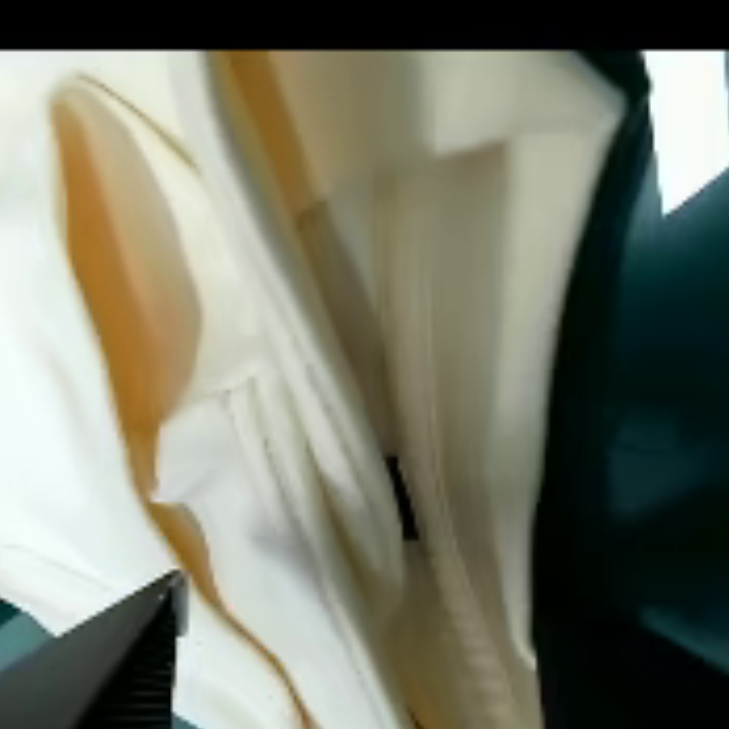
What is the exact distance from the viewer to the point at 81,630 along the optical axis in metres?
0.14

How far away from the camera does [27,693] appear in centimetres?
11.3

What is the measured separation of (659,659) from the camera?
0.406 ft

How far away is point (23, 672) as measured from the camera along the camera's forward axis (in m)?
0.12

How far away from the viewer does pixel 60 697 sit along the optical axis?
113 millimetres

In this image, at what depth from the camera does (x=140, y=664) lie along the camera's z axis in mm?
135

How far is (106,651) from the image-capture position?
0.13 metres

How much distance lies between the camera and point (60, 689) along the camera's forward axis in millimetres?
115

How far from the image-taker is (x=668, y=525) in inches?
5.78
